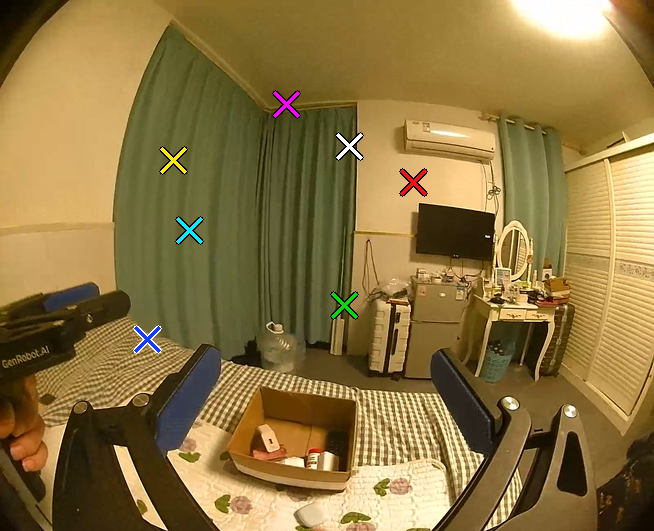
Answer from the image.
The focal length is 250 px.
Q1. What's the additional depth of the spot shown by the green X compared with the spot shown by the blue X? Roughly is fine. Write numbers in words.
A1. one hundred fifty-four centimetres

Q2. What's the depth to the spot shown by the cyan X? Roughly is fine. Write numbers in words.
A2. one hundred forty-three centimetres

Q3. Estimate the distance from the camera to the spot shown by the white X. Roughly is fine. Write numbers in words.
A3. two hundred seventeen centimetres

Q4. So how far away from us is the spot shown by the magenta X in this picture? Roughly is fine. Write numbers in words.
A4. two hundred twenty-one centimetres

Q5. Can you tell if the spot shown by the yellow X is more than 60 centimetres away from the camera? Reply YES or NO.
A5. YES

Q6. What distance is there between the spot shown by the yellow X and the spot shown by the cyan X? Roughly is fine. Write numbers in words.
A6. forty-six centimetres

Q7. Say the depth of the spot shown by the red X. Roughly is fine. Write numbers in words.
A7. two hundred seven centimetres

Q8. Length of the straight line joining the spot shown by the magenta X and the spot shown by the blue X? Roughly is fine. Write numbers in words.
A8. two hundred fifty centimetres

